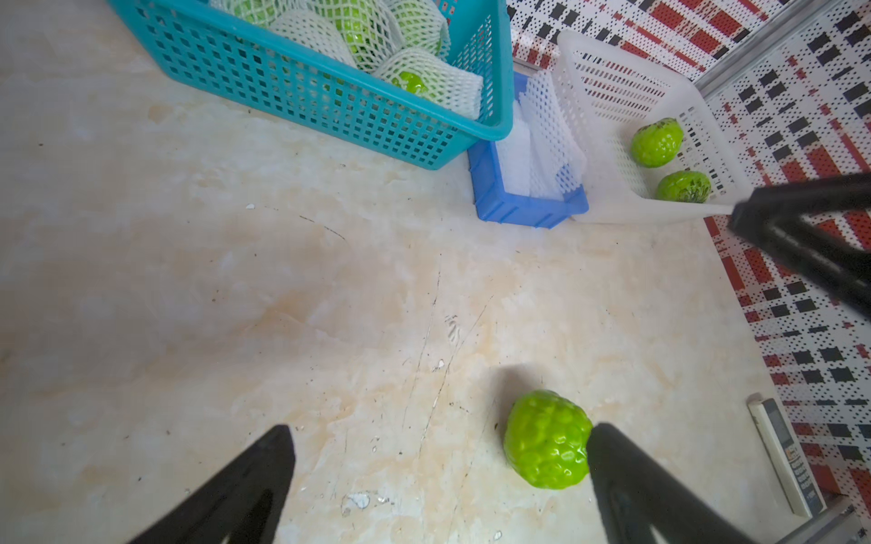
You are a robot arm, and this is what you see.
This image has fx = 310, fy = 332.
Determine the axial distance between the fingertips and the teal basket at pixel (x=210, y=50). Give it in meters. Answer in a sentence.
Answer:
Ignoring sideways offset, the teal basket at pixel (x=210, y=50) is ahead of the fingertips along the tool axis by 0.227 meters.
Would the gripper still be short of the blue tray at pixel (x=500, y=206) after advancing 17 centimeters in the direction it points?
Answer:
yes
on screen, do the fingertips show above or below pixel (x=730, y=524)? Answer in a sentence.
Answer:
The fingertips appear above pixel (x=730, y=524) in the camera image.
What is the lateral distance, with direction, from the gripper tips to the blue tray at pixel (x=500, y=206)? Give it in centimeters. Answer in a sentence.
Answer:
The arm's lateral step to align the jaws with the blue tray at pixel (x=500, y=206) is 6.8 centimeters right.
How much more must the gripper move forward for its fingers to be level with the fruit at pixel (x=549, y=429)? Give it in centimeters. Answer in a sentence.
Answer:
Looking down the gripper's axis, the fingertips are behind the fruit at pixel (x=549, y=429) by 10.4 centimeters.
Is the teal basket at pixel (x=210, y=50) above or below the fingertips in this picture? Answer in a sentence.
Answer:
The teal basket at pixel (x=210, y=50) appears above the fingertips in the picture.
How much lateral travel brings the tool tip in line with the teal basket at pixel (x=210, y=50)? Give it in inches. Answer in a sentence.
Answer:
The left-right offset of the teal basket at pixel (x=210, y=50) with respect to the end effector is 7.2 inches left.
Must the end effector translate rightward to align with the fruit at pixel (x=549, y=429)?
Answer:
yes
